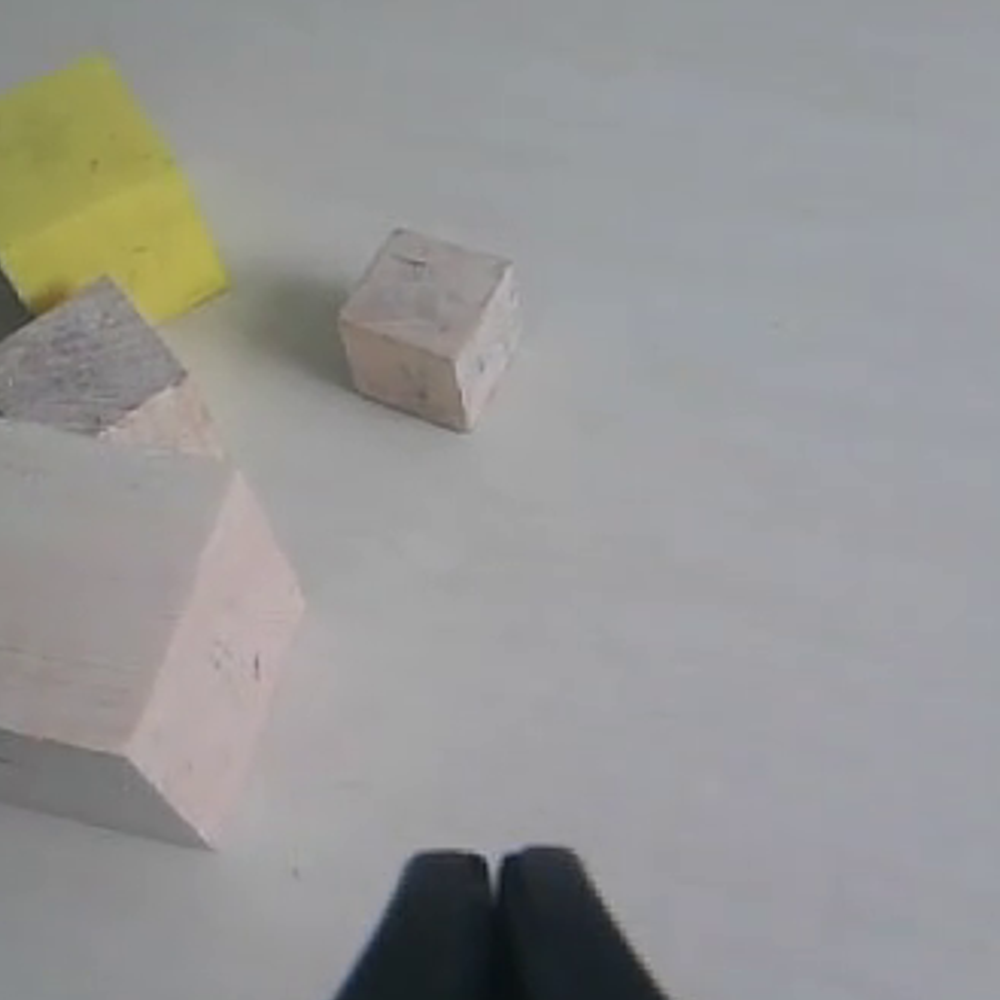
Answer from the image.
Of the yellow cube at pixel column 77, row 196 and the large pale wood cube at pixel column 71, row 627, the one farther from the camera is the yellow cube.
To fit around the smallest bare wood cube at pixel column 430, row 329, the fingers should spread 2 inches.
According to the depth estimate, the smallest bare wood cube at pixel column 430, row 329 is 17 inches from the camera.
